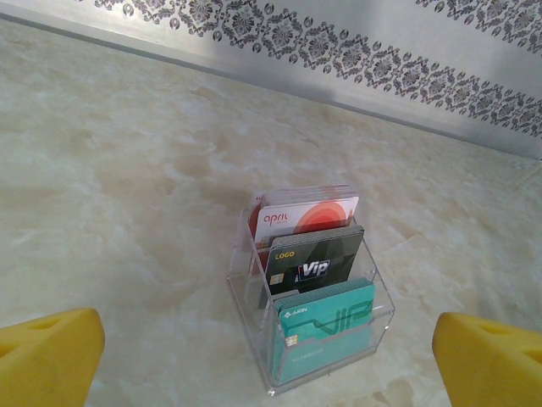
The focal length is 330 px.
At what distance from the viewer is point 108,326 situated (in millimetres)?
223

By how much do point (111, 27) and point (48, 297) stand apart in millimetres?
381

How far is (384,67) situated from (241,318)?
18.76 inches

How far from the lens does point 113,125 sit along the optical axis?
34.7 centimetres

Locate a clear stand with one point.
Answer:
(241, 292)

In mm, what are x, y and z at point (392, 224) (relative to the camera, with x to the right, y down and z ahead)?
(152, 21, 398)

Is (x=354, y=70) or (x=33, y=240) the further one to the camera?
(x=354, y=70)

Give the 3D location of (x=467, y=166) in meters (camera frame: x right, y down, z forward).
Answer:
(0.354, -0.069, 0.577)

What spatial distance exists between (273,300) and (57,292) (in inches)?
5.82

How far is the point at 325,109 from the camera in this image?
1.742 ft

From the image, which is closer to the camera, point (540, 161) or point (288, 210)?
point (288, 210)

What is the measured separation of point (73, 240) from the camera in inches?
9.95

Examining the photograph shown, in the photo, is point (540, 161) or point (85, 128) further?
point (540, 161)

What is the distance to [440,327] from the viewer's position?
3.57 inches

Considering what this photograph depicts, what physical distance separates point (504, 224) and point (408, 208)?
0.590 feet

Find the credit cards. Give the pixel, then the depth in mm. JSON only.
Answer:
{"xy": [309, 216], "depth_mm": 253}

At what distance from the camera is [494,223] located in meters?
0.483

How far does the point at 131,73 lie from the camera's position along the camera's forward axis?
419 mm

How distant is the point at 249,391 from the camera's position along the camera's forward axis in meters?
0.226
